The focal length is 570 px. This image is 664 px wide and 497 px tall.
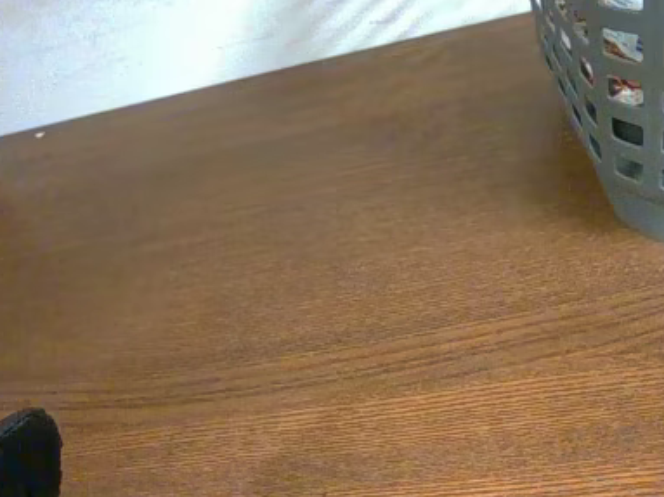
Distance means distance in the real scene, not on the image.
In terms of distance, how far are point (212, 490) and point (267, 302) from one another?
0.116 metres

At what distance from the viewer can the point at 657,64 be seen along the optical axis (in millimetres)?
211

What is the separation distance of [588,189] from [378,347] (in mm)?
166

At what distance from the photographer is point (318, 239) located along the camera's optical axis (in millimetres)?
381

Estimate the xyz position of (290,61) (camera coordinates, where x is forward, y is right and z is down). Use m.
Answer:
(0.613, -0.044, -0.202)

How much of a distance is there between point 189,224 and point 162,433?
18.0 cm

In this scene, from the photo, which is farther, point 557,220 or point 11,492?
point 557,220

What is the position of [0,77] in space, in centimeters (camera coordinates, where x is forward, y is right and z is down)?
(65.7, -36.3, -19.0)

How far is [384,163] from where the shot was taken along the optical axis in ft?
1.390

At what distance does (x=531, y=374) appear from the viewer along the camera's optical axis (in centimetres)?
25.7

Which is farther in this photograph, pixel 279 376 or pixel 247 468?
pixel 279 376

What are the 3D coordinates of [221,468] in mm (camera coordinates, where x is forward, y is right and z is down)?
(275, -52, 105)

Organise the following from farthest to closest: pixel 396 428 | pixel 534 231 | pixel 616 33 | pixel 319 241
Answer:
pixel 319 241
pixel 534 231
pixel 396 428
pixel 616 33

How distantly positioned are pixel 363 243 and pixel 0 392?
239mm

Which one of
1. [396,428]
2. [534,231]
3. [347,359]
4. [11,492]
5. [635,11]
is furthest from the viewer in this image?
[534,231]

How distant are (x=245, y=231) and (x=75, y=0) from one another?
0.358 metres

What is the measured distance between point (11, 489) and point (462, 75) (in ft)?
1.556

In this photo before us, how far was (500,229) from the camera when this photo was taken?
0.334 meters

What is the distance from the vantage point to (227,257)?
396mm

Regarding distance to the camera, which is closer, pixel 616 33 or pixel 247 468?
pixel 616 33

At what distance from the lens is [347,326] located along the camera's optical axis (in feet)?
1.037

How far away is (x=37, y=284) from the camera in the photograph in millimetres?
442

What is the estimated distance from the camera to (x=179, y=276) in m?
0.398
